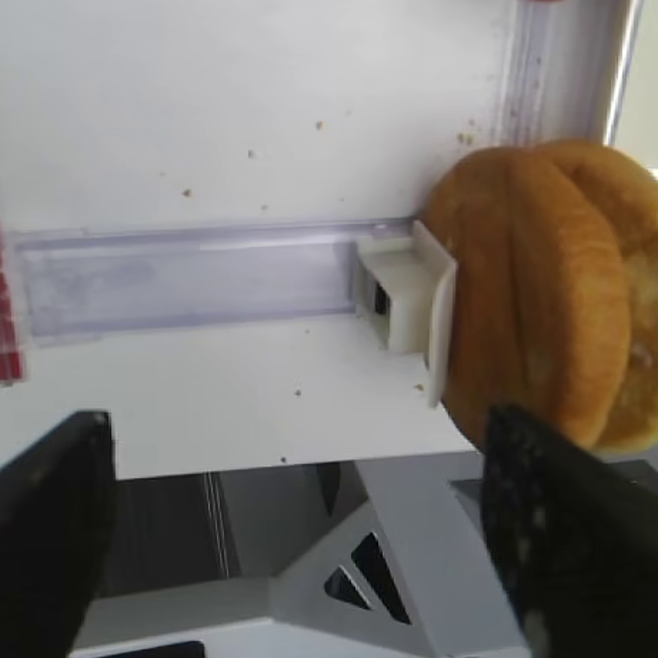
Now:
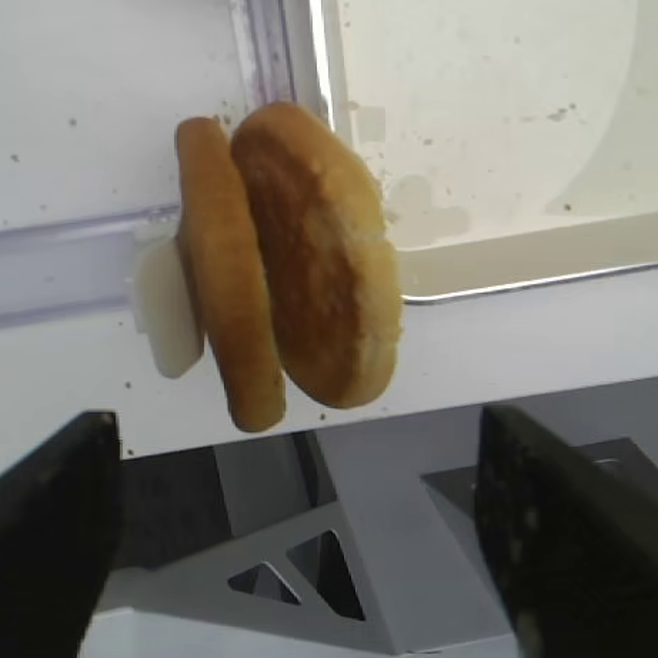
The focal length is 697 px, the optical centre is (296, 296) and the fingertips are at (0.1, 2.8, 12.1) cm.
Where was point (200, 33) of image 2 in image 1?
[468, 48]
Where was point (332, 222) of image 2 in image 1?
out of view
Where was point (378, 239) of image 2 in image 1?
out of view
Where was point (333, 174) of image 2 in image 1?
out of view
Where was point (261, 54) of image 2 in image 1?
[523, 79]
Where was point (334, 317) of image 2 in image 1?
[632, 368]
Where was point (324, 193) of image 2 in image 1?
out of view
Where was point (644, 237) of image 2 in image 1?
out of view
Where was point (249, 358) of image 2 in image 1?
[590, 409]
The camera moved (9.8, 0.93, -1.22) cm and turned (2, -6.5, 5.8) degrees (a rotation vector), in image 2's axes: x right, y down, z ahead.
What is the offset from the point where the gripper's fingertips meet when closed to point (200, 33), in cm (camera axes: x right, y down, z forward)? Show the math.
In image 1: (468, 48)
Lens distortion: small
Without the rotation = (468, 48) rotated by (-2, 6.5, -5.8) degrees = (526, 47)
Parallax in x = 526 - 200 = 326 px
Pixels from centre = 526 - 296 = 230 px
Depth = (focal length · move right - pixels from centre · move ahead) / parallax = (697 · 9.8 - 230 · (-1.22)) / 326 = (6830.6 - (-280.6)) / 326 = 7111.2 / 326 = 21.8 cm
Right of the camera = (x - centre x) · depth / focal length = (200 - 296) · 21.8 / 697 = -3.0 cm
Down from the camera = (y - centre y) · depth / focal length = (33 - 296) · 21.8 / 697 = -8.2 cm
Offset = (right, down, depth) - fingertips = (-3.0, -8.2, 21.8) - (0.1, 2.8, 12.1) = (-3.1, -11.0, 9.7) cm
Would the fingertips close on that exact spot? no
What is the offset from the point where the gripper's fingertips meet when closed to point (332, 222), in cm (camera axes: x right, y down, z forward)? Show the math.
In image 1: out of view, so can't triangulate
Depth ≈ 16.5 cm
Right of the camera = (x - centre x) · depth / focal length = (332 - 296) · 16.5 / 697 = 0.9 cm
Down from the camera = (y - centre y) · depth / focal length = (222 - 296) · 16.5 / 697 = -1.8 cm
Offset = (right, down, depth) - fingertips = (0.9, -1.8, 16.5) - (0.1, 2.8, 12.1) = (0.8, -4.6, 4.4) cm
Would the fingertips close on that exact spot? no
